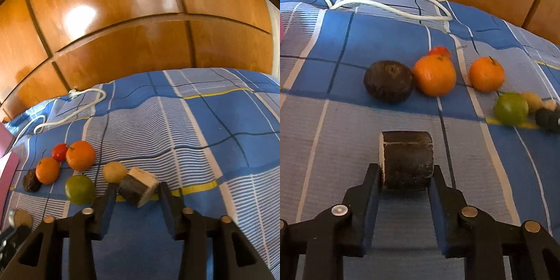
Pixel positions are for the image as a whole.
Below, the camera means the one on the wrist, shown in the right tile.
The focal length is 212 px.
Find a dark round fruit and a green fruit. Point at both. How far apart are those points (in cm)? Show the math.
Dark round fruit: at (388, 81), depth ≈ 15.9 cm
Green fruit: at (511, 108), depth ≈ 17.1 cm
Gap in the image plane ≈ 11.0 cm
Depth gap = 17.1 - 15.9 = 1.2 cm
Straight-line distance = sqrt(gap in the image plane^2 + depth gap^2) = sqrt(11.0^2 + 1.2^2) = 11.1 cm
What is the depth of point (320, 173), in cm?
11.6
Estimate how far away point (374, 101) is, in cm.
16.7
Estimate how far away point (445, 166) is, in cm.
14.0
